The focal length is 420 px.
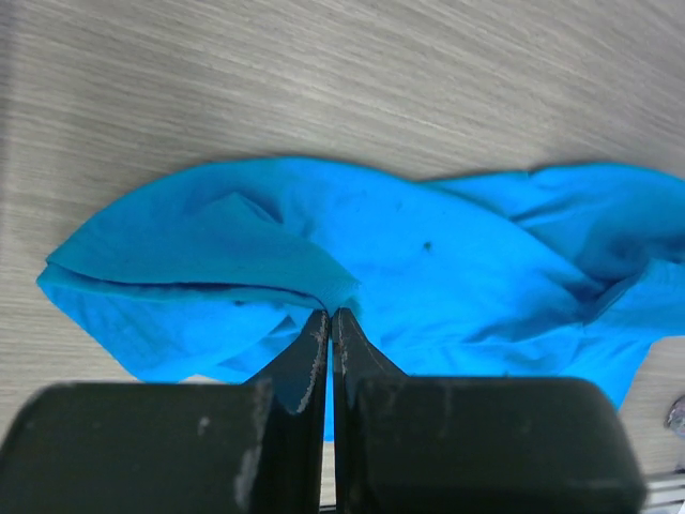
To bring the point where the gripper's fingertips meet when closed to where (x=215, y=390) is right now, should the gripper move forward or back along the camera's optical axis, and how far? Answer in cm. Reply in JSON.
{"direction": "back", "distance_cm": 11.6}

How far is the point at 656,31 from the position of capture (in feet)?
1.072

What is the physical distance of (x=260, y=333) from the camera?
0.261 meters

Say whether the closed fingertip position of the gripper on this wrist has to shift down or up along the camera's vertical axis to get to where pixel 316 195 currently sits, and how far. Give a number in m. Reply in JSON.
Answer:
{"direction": "up", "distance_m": 0.059}

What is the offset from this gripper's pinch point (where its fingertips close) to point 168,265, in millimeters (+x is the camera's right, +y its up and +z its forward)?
(-93, 15, 82)

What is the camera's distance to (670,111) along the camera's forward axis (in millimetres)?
361

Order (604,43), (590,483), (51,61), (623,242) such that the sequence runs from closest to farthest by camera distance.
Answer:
(590,483) → (51,61) → (604,43) → (623,242)

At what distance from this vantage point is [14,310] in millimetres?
233

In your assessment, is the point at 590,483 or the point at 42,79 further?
the point at 42,79

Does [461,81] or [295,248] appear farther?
[461,81]

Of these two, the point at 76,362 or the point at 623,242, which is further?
the point at 623,242

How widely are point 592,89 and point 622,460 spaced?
0.371 meters

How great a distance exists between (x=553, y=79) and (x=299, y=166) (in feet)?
0.671

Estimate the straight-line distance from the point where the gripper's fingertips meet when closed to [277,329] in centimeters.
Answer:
13.4

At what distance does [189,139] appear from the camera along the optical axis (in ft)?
0.774

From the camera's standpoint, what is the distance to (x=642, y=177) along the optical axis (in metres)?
0.349

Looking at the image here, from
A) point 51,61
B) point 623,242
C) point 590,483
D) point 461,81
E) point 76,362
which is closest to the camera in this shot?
point 590,483

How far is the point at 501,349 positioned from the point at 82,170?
346mm

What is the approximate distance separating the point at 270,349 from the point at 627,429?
1.592 ft

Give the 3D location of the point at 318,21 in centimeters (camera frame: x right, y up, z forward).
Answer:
(-1.4, 13.6, 23.9)

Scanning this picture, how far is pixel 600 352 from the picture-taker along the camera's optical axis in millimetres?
410

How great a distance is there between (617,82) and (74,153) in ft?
1.264

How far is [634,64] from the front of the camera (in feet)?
1.083

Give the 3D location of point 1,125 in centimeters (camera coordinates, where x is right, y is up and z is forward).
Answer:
(-16.8, 6.6, 20.4)

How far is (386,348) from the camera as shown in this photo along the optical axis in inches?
13.07

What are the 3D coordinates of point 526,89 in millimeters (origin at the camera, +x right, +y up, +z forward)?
(132, 123, 302)

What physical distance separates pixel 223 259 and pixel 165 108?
8.7cm
